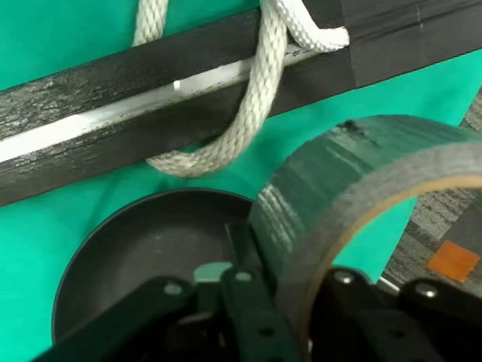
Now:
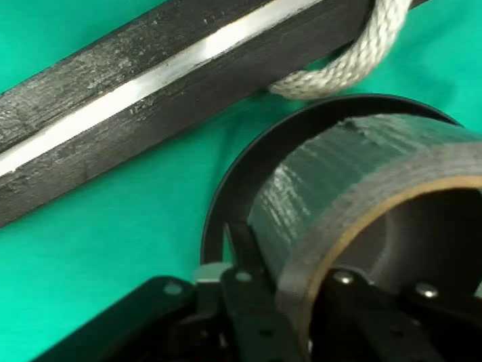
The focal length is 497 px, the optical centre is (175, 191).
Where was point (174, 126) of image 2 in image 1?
[52, 182]
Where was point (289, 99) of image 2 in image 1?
[161, 173]
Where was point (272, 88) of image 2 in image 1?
[149, 161]
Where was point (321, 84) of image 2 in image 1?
[187, 166]
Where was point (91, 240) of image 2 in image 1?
out of view
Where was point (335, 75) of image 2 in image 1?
[199, 161]
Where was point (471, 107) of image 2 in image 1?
hidden
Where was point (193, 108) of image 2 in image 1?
[72, 169]
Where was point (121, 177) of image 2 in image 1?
[0, 216]
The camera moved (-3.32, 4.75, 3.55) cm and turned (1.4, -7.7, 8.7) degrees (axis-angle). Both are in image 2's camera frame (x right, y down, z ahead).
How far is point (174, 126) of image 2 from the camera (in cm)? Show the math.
Match in image 1: (52, 182)
Lens distortion: small
Without the rotation = (52, 182) rotated by (-1.4, 7.7, -8.7) degrees = (122, 207)
Shift in y = 207 - 126 = 81 px
Pixels from centre = 207 - 191 = 16 px
Depth = (focal length * move down - pixels from centre * move ahead) / shift = (497 * 4.75 - 16 * 3.55) / 81 = (2360.75 - 56.8) / 81 = 2303.95 / 81 = 28.4 cm
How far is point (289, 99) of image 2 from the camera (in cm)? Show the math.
Match in image 1: (161, 173)
Lens distortion: small
Without the rotation = (161, 173) rotated by (-1.4, 7.7, -8.7) degrees = (226, 182)
Shift in y = 182 - 99 = 83 px
Pixels from centre = 182 - 191 = -9 px
Depth = (focal length * move down - pixels from centre * move ahead) / shift = (497 * 4.75 - (-9) * 3.55) / 83 = (2360.75 - (-31.95)) / 83 = 2392.7 / 83 = 28.8 cm
